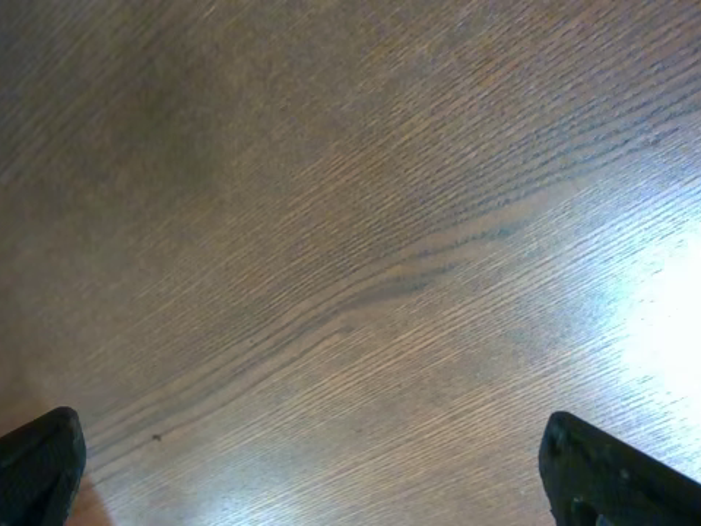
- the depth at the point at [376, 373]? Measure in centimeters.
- Roughly 26.2 centimeters.
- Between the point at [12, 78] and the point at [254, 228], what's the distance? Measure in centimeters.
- Roughly 15.5 centimeters.
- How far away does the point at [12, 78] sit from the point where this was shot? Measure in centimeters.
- Roughly 23.8 centimeters.
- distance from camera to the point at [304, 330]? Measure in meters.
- Roughly 0.259 meters.
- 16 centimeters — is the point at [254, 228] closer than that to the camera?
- No.
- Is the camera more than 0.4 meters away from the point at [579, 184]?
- No.
